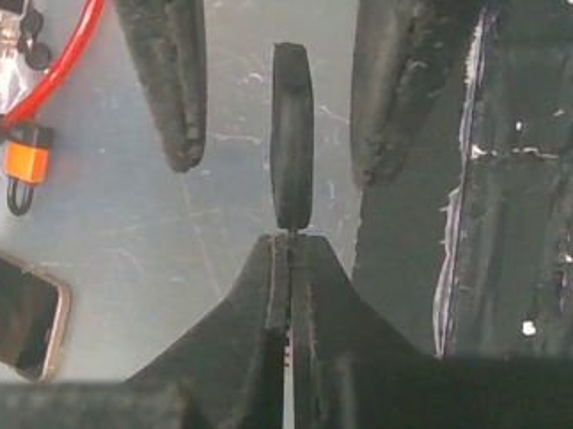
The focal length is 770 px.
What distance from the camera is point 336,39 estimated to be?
417 mm

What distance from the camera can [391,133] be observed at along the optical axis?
0.10 m

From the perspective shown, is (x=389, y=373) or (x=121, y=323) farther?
(x=121, y=323)

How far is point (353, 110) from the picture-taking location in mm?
109

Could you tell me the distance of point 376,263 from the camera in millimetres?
386

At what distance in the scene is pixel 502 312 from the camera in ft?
1.12

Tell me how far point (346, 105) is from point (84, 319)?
259 mm

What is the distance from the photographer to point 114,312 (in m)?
0.53

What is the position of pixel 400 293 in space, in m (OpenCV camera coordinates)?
(0.055, 0.037, 0.376)

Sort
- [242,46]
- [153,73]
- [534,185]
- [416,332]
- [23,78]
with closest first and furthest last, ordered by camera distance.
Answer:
[153,73] → [534,185] → [416,332] → [242,46] → [23,78]

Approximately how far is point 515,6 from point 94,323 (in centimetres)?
34.9

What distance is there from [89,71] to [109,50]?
27mm

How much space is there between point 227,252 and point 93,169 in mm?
155

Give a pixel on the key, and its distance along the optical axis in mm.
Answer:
(291, 133), 116 mm

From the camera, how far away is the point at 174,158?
0.11 metres

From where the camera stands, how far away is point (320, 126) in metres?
0.42

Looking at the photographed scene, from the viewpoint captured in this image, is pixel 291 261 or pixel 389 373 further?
pixel 291 261

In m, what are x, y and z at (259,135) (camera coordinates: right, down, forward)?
(-0.015, -0.047, 0.451)
